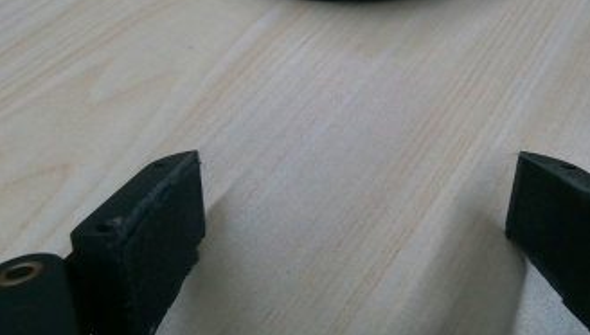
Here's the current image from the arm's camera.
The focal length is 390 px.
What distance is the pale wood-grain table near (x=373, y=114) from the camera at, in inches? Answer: 4.7 inches
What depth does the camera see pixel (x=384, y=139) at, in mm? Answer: 116 millimetres
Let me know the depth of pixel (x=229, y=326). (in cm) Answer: 9.6 centimetres
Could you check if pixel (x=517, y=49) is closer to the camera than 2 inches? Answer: no
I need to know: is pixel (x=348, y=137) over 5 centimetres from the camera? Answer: yes
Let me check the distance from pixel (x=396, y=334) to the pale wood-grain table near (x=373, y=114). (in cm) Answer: 6.2 centimetres
